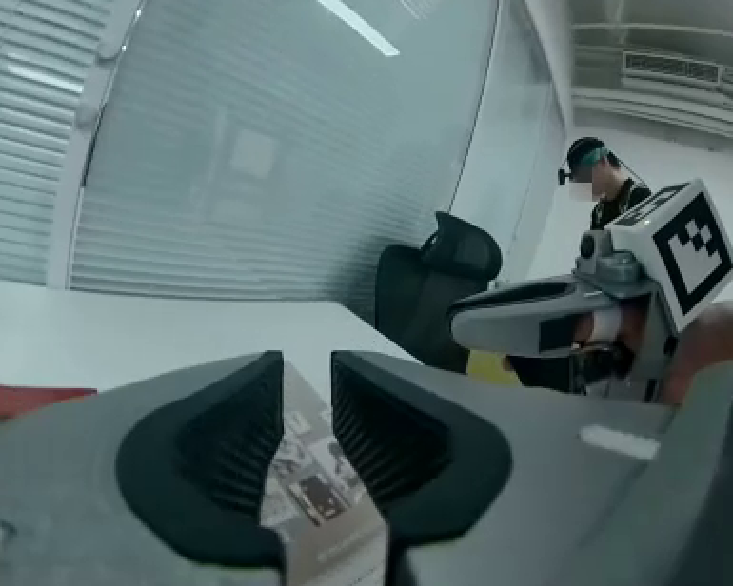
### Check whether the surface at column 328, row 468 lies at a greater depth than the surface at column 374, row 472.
yes

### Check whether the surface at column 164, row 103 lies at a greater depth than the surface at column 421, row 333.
no

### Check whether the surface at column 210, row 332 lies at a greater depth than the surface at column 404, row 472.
yes

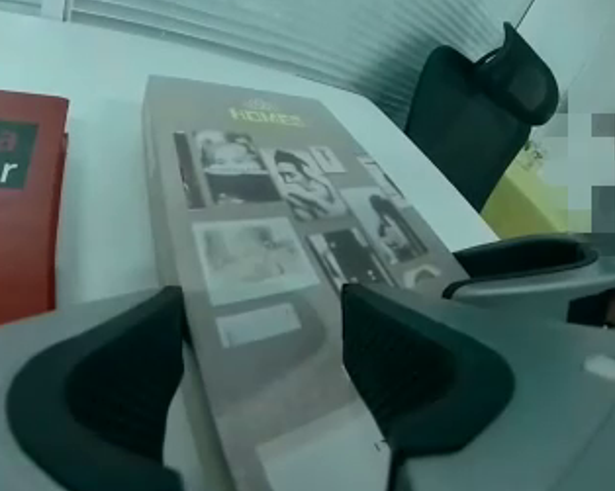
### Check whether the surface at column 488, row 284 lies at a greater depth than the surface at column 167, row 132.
yes

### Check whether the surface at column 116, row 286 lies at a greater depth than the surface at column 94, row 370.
yes

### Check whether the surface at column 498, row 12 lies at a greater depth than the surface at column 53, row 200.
yes

